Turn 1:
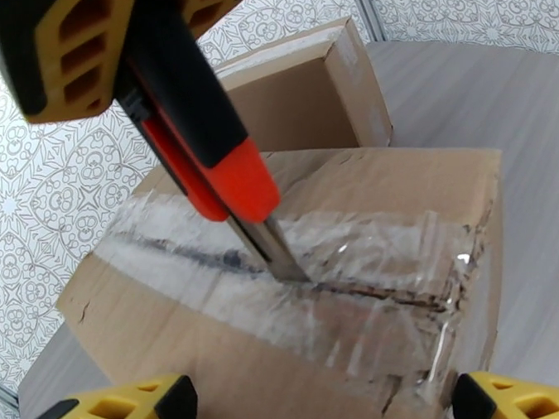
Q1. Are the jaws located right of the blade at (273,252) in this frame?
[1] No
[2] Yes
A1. [2] Yes

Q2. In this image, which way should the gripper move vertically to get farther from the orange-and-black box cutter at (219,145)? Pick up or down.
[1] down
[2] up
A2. [1] down

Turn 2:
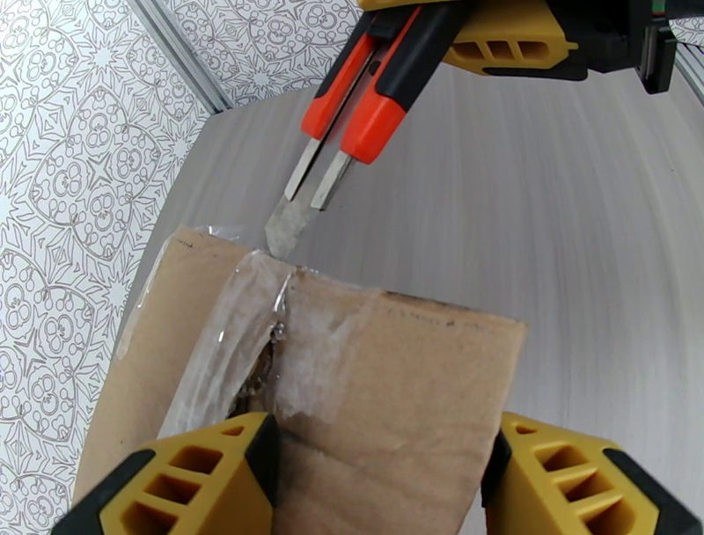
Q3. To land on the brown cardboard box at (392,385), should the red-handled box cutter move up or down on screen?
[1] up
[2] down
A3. [2] down

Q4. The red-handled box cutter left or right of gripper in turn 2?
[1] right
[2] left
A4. [1] right

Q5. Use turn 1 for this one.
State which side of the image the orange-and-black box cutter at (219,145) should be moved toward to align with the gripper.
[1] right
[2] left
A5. [1] right

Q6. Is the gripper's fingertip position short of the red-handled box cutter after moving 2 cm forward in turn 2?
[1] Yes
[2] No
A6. [1] Yes

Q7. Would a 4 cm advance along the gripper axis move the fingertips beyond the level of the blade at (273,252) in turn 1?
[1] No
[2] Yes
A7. [2] Yes

